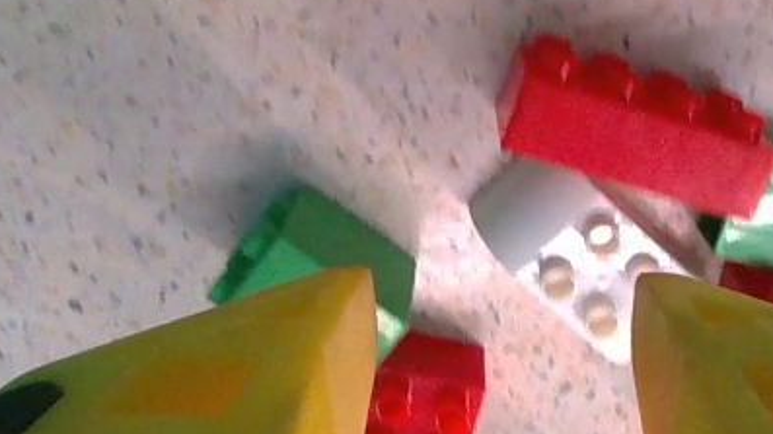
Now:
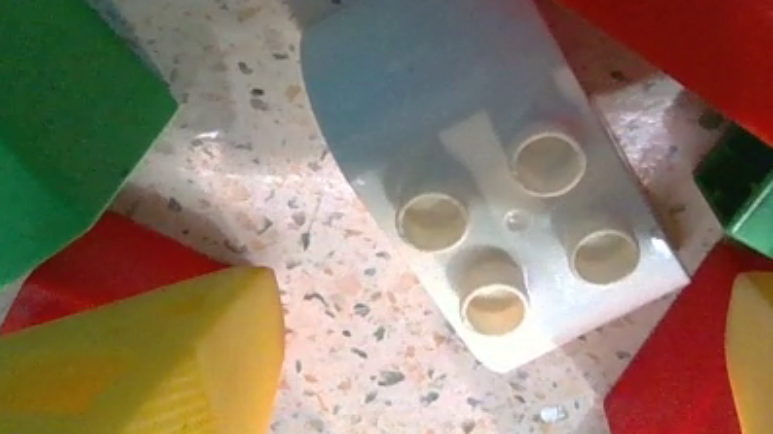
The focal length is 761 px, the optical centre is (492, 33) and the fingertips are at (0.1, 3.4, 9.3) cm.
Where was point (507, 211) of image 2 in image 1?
[594, 272]
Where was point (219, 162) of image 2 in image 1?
[442, 284]
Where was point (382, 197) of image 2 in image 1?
[531, 281]
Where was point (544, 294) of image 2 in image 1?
[626, 309]
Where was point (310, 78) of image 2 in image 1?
[478, 228]
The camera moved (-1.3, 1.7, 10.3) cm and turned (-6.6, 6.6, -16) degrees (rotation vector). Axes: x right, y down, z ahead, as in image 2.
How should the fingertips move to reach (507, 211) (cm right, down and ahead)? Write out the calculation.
Match in image 1: (594, 272)
Lens distortion: small
Corrected for the turn = (594, 272) rotated by (6.6, -6.6, 16) degrees = (450, 185)
Parallax in x = 450 − 507 = -57 px
Pixels from centre = 450 − 492 = -42 px
Depth = (focal length × move right − pixels from centre × move ahead) / parallax = (761 × (-1.3) − (-42) × 10.3) / (-57) = (-989.3 − (-432.6)) / (-57) = -556.7 / (-57) = 9.8 cm
Right of the camera = (x − centre x) × depth / focal length = (507 − 492) × 9.8 / 761 = 0.2 cm
Down from the camera = (y − centre y) × depth / focal length = (211 − 33) × 9.8 / 761 = 2.3 cm
Offset = (right, down, depth) − fingertips = (0.2, 2.3, 9.8) − (0.1, 3.4, 9.3) = (0.1, -1.1, 0.5) cm
Would closing now pinch that exact spot? maybe
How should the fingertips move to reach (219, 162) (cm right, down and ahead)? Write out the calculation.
Match in image 1: (442, 284)
Lens distortion: small
Corrected for the turn = (442, 284) rotated by (6.6, -6.6, 16) degrees = (302, 160)
Parallax in x = 302 − 219 = 83 px
Pixels from centre = 302 − 492 = -190 px
Depth = (focal length × move right − pixels from centre × move ahead) / parallax = (761 × (-1.3) − (-190) × 10.3) / 83 = (-989.3 − (-1957)) / 83 = 967.7 / 83 = 11.7 cm
Right of the camera = (x − centre x) × depth / focal length = (219 − 492) × 11.7 / 761 = -4.2 cm
Down from the camera = (y − centre y) × depth / focal length = (162 − 33) × 11.7 / 761 = 2.0 cm
Offset = (right, down, depth) − fingertips = (-4.2, 2.0, 11.7) − (0.1, 3.4, 9.3) = (-4.3, -1.4, 2.4) cm
Would closing now pinch that exact spot? no
